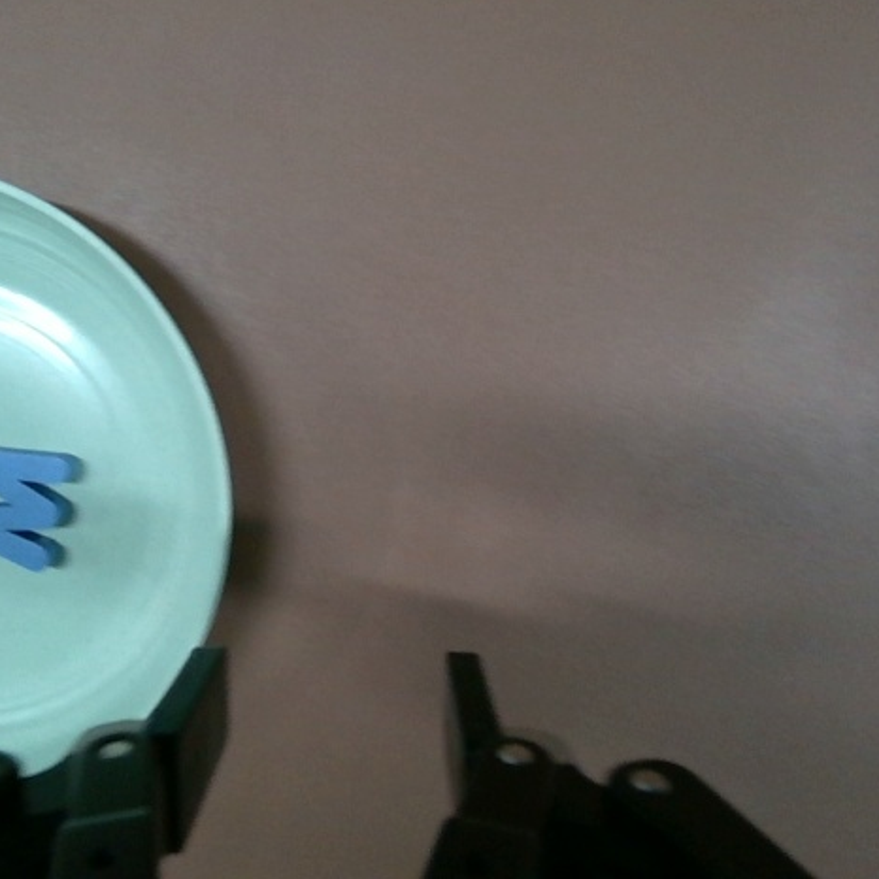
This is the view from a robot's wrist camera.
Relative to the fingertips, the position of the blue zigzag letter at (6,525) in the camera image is higher.
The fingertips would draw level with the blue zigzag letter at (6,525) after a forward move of 7 cm.
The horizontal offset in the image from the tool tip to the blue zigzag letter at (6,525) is 11 cm left.
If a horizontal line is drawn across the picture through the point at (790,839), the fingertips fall above it.
